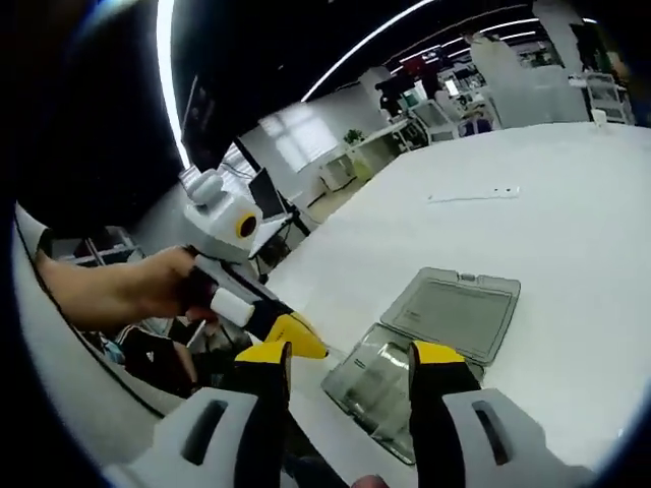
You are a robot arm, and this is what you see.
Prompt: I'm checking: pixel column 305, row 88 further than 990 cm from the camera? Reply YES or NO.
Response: NO

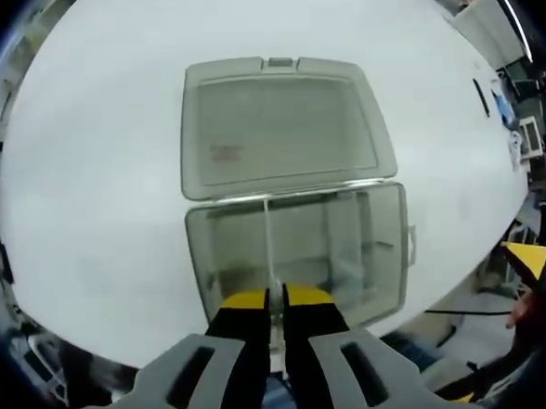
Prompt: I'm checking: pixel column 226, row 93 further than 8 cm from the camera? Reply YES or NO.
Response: YES

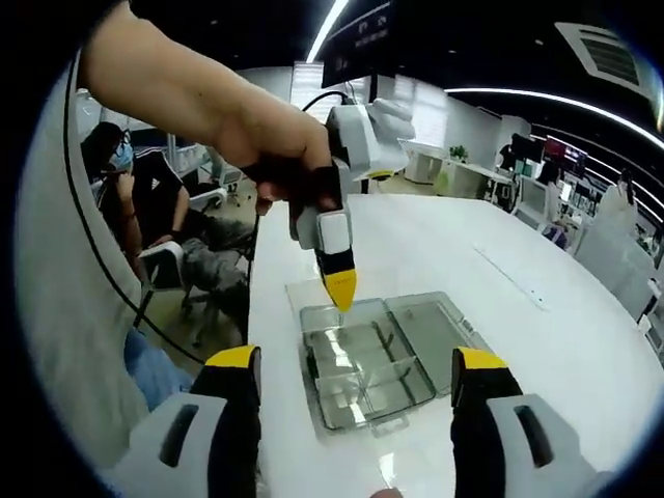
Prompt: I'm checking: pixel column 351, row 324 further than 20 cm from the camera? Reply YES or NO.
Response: YES

